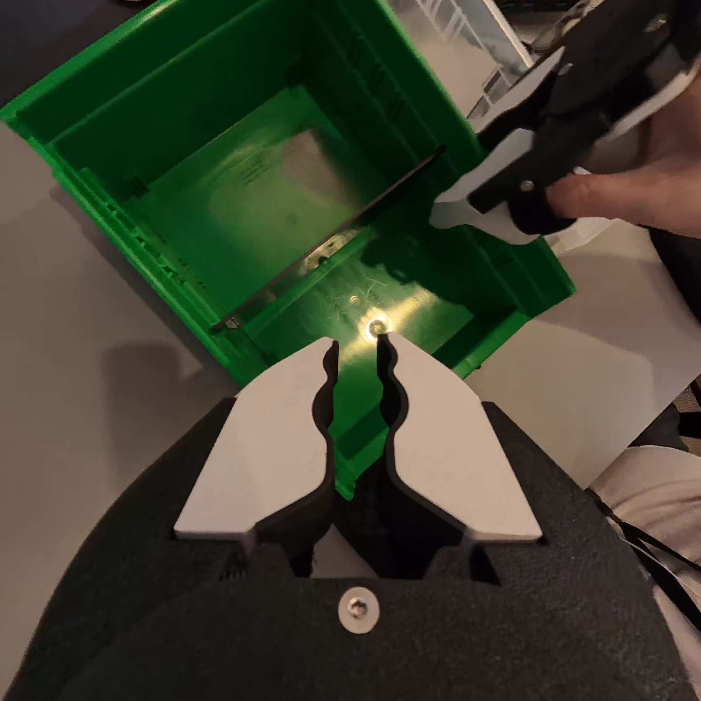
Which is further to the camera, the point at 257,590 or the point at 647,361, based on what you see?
the point at 647,361

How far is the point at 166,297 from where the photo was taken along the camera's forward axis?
0.19 meters

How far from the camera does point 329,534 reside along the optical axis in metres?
0.32

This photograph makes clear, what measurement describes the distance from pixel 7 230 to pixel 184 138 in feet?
0.49

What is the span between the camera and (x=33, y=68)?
0.28m

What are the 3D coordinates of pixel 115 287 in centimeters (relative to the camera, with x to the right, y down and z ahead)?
(-18.6, -4.9, 28.9)

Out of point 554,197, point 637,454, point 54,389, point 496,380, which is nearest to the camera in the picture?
point 554,197

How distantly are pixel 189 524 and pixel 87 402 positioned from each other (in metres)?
0.28

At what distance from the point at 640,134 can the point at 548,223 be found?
0.173 ft

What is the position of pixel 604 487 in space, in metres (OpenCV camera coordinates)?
(0.304, 0.164, 0.403)

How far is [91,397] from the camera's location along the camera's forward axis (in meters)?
0.29

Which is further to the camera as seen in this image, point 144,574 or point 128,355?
point 128,355

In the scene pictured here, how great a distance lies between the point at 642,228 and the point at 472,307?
0.716 ft

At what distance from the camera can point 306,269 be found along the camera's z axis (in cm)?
29.4

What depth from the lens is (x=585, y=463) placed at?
35.9cm

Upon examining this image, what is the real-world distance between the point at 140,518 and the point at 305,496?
30 mm

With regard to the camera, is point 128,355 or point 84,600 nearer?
point 84,600

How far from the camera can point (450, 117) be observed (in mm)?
231

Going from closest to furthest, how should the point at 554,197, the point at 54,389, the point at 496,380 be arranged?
the point at 554,197
the point at 54,389
the point at 496,380

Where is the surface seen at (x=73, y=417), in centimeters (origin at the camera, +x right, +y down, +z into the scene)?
(-21.7, 5.3, 28.4)

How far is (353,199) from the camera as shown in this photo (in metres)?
0.32

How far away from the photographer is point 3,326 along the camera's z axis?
277mm

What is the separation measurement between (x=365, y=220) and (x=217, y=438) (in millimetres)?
257
